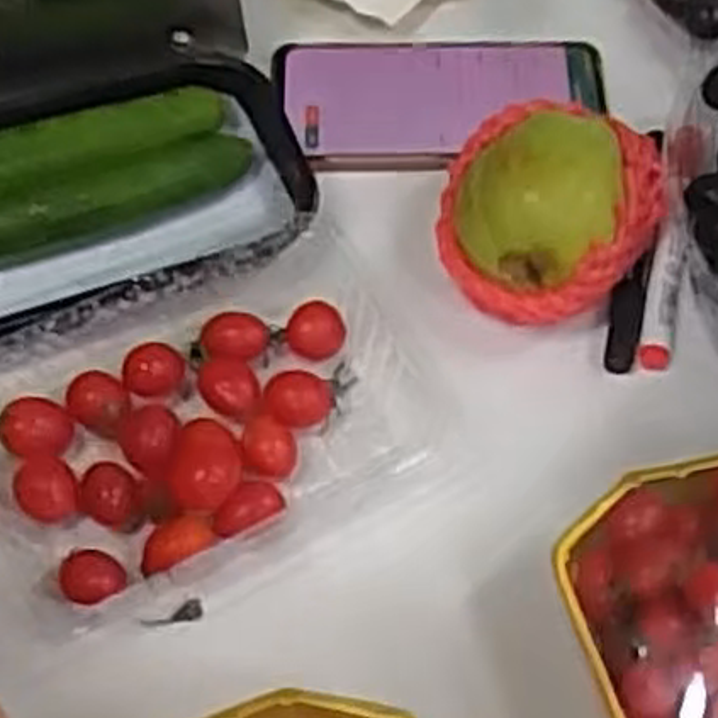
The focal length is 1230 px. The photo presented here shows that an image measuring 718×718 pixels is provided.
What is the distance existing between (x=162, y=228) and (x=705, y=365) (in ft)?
0.818

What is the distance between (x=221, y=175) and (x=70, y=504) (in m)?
0.169

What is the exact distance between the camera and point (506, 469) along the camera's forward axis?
0.504 m

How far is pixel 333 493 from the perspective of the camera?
49.5 cm

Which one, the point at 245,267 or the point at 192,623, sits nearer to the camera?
the point at 192,623

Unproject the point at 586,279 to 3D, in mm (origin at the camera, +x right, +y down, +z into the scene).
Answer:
(92, -32, 493)

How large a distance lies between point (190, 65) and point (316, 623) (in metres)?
0.270

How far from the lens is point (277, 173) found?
1.899 feet

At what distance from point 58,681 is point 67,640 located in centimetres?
1.5

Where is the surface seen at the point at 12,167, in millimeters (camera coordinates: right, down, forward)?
(-153, -86, 573)

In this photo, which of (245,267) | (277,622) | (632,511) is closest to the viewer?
(632,511)

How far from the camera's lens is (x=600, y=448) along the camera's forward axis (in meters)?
0.509

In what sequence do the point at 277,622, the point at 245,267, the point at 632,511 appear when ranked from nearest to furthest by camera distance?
the point at 632,511
the point at 277,622
the point at 245,267

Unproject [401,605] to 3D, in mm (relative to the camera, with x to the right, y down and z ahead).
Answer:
(17, 99, 493)

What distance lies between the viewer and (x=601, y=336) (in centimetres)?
52.9

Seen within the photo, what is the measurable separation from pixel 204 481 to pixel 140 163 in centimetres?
16.8

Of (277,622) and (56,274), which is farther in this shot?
(56,274)

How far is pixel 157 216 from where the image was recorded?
56.4 centimetres

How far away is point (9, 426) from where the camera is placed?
49.9cm

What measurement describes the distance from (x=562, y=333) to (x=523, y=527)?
0.295 feet

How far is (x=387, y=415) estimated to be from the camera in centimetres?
51.2

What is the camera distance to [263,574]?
0.485 meters

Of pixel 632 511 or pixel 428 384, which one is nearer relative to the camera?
pixel 632 511
